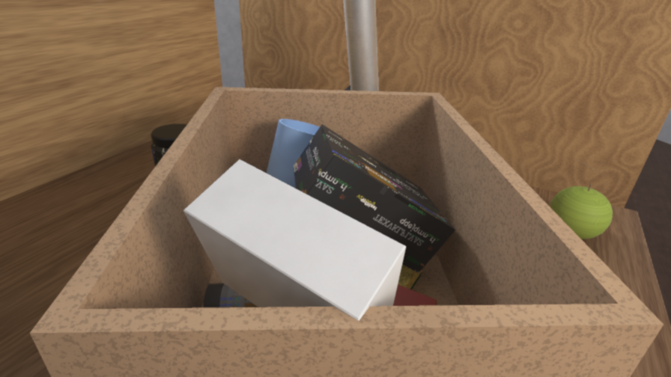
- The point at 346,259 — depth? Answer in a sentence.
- Looking through the camera, the point at 346,259 is about 21.2cm away.
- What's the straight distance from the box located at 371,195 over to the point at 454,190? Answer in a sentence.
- Going straight from the box located at 371,195 to the point at 454,190 covers 12.5cm.
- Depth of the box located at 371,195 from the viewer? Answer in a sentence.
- As far as I can tell, the box located at 371,195 is 36.9cm from the camera.
